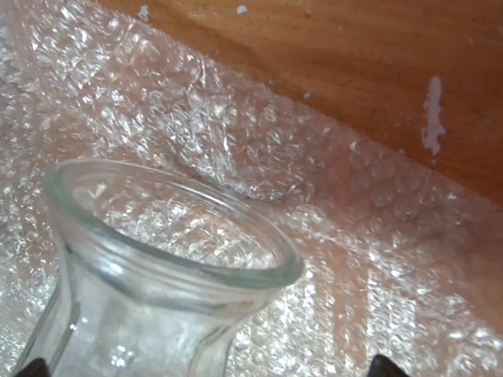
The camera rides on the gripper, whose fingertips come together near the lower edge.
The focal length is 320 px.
Where's the vase at column 174, row 242 relative to the claw, left or right?
Left
Going 70mm along the direction the fingers point: short of the vase at column 174, row 242 still? Yes or no?
Yes
